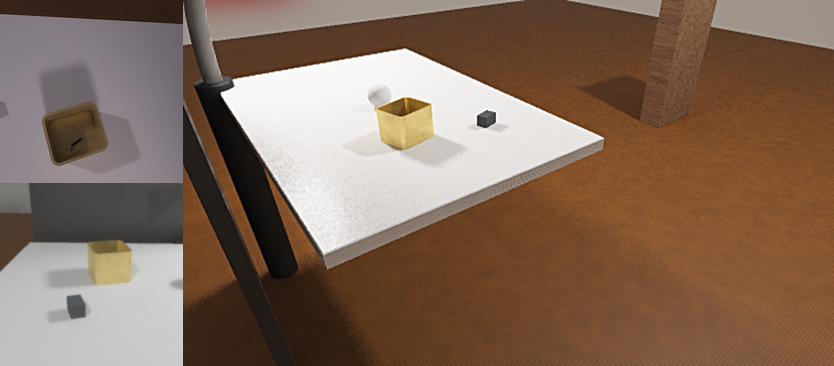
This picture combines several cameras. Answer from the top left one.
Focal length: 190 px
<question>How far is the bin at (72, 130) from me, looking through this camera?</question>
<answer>Approximately 359 mm.</answer>
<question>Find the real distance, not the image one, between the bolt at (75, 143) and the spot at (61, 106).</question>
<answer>It's about 77 mm.</answer>
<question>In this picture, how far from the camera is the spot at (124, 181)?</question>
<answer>Depth: 347 mm.</answer>
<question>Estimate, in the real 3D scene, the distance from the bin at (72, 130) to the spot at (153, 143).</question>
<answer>About 161 mm apart.</answer>
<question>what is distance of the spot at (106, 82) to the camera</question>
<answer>Its depth is about 394 mm.</answer>
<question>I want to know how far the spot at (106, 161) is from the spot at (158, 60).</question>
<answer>Somewhere around 244 mm.</answer>
